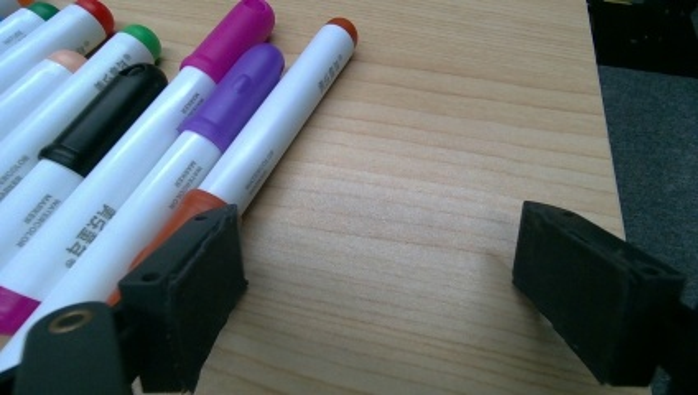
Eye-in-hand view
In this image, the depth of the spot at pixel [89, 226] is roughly 0.093 metres.
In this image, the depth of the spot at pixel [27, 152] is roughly 0.104 metres.
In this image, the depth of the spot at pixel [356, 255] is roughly 0.106 metres.
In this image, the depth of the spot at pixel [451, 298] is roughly 0.100 metres.
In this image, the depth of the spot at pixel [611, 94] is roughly 1.076 metres.
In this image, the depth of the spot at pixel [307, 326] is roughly 0.097 metres.
